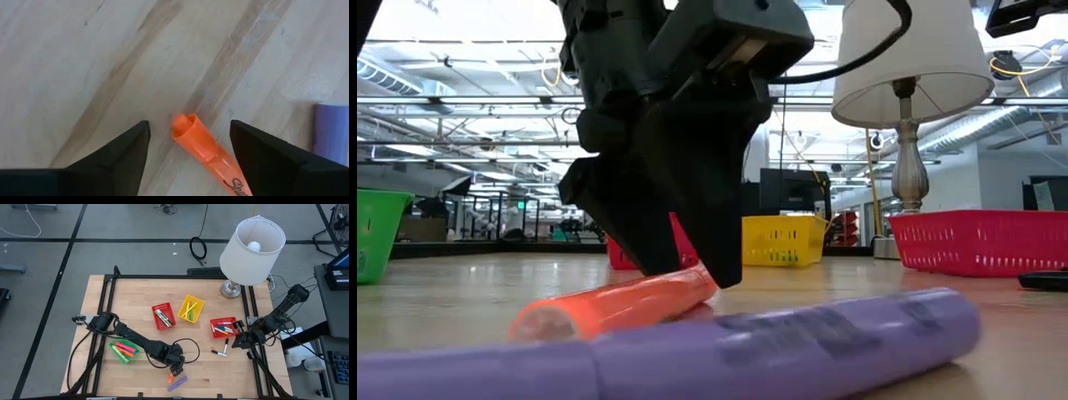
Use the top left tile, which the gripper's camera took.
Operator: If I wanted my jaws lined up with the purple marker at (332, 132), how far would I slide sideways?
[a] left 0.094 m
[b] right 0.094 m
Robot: b
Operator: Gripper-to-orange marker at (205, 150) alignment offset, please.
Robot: right 0.009 m / down 0.006 m
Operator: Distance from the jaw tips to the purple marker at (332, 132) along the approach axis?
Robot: 0.007 m
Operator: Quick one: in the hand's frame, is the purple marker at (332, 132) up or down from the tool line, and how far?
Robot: down 0.008 m
